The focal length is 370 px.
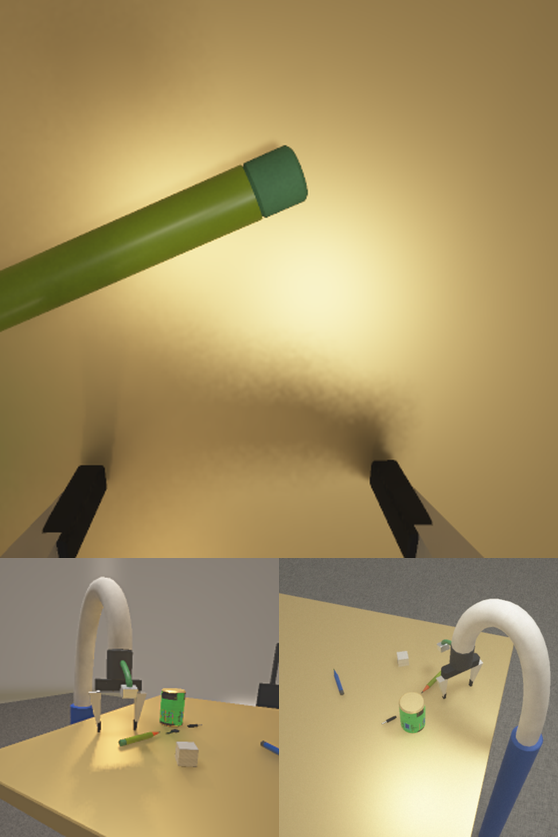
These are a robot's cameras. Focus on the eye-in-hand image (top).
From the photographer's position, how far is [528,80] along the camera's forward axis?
0.367ft

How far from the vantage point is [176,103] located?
10.1cm

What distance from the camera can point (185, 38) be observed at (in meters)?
0.10

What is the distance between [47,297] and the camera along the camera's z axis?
9.1 centimetres

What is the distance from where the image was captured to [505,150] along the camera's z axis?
115 mm

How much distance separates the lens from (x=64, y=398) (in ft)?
0.36

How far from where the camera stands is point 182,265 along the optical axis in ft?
0.35

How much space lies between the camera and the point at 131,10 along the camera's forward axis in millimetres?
95

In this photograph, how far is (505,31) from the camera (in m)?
0.11
